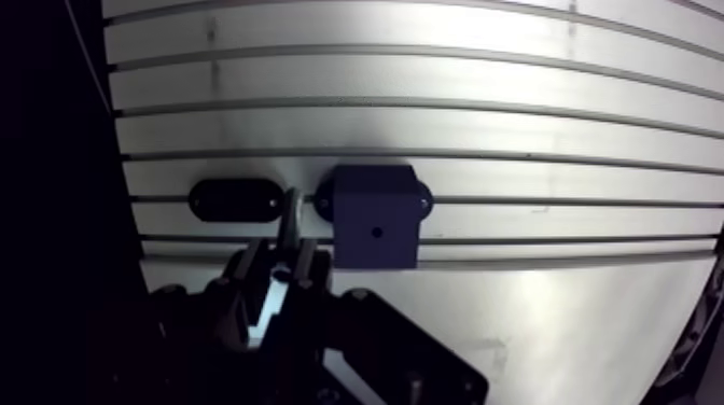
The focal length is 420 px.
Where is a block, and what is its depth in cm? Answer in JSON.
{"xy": [375, 215], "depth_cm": 34.8}
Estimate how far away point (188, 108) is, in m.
0.379
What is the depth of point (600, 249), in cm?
44.7
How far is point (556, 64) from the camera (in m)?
0.356
